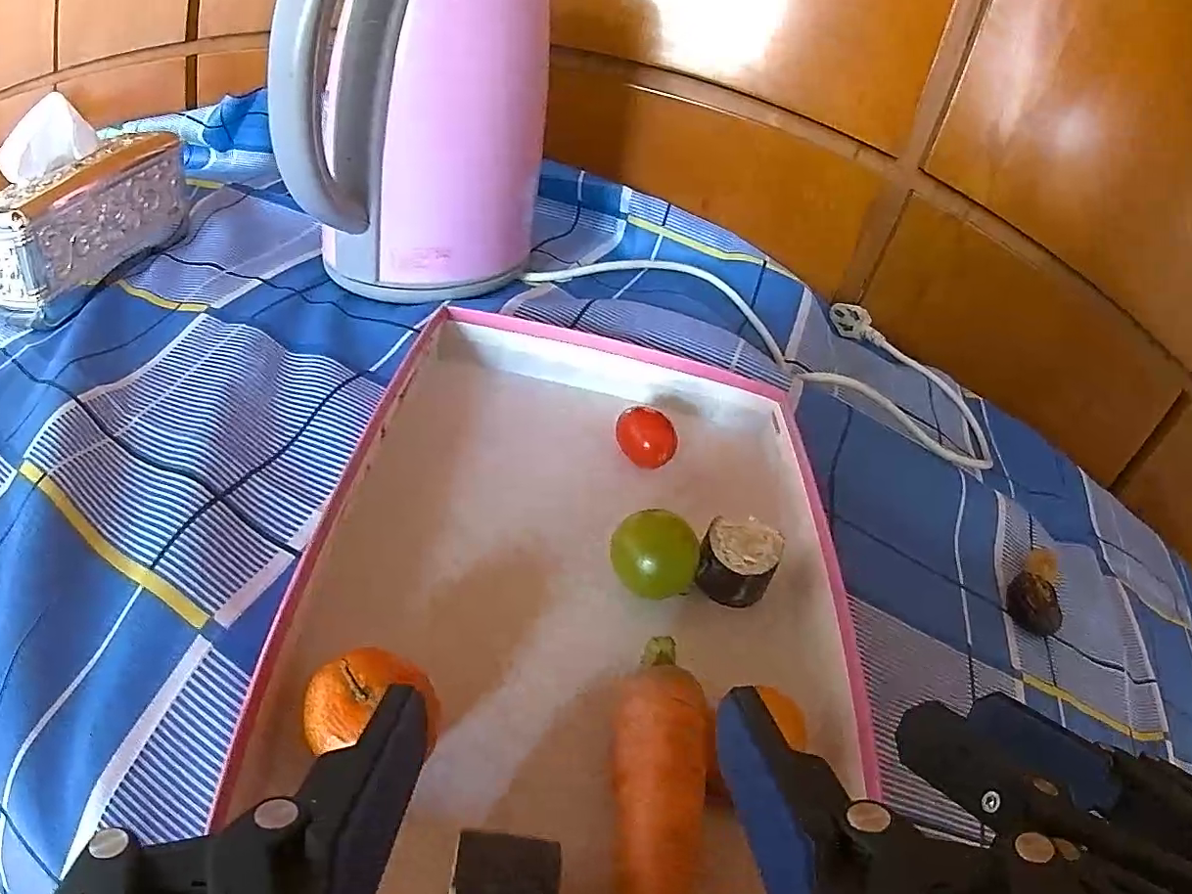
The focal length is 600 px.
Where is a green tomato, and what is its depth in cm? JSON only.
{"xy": [653, 550], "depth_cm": 21.1}
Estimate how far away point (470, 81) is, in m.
0.248
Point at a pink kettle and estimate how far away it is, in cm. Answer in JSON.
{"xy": [408, 117], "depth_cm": 25.1}
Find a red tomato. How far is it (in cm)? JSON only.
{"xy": [648, 435], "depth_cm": 26.5}
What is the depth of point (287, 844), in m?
0.069
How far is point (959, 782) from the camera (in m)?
0.112
